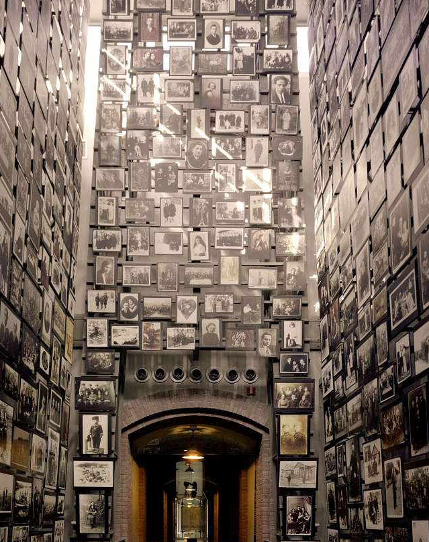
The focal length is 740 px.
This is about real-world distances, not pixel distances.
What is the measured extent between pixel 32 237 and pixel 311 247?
19.8ft

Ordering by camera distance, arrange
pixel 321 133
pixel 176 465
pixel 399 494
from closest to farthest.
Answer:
1. pixel 399 494
2. pixel 321 133
3. pixel 176 465

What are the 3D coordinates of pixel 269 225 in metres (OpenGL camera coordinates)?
(1.00, 0.82, -13.55)

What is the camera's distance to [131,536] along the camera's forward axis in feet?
45.7

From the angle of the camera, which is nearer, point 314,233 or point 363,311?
point 363,311

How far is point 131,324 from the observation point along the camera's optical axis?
513 inches

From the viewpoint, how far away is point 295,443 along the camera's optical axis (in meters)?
12.8

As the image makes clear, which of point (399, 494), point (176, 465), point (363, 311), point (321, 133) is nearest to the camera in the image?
point (399, 494)

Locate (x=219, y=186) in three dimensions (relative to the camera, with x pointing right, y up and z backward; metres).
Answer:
(0.09, 1.55, -13.77)

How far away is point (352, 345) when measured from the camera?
9.72 m

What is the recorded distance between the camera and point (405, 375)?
279 inches

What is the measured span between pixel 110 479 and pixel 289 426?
322cm

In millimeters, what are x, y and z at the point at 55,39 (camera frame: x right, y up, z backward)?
(-2323, 3381, -10955)

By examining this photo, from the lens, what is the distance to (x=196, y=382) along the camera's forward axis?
13391 mm

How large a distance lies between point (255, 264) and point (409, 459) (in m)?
6.84

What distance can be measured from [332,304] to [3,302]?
5.18 meters

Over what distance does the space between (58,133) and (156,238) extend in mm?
2952

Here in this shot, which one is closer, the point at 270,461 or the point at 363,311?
the point at 363,311

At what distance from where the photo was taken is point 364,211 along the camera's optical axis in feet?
29.7

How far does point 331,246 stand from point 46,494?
5439 millimetres

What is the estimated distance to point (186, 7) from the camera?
14684mm

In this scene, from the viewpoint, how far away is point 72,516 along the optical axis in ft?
41.0

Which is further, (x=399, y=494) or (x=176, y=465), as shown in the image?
(x=176, y=465)
